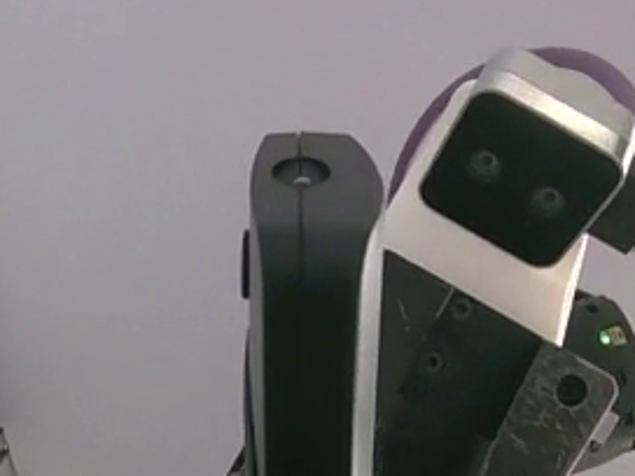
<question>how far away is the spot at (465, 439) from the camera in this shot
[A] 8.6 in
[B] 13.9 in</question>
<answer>[A] 8.6 in</answer>
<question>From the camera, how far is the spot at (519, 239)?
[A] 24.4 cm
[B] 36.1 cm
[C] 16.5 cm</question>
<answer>[A] 24.4 cm</answer>
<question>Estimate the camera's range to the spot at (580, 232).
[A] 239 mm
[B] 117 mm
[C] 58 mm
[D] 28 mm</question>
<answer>[A] 239 mm</answer>
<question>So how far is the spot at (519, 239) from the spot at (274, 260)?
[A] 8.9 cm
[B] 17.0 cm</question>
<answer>[B] 17.0 cm</answer>
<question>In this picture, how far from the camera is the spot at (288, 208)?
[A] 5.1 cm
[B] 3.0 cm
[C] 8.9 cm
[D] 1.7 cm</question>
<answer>[C] 8.9 cm</answer>
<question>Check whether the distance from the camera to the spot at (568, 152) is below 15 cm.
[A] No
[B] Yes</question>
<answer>[A] No</answer>
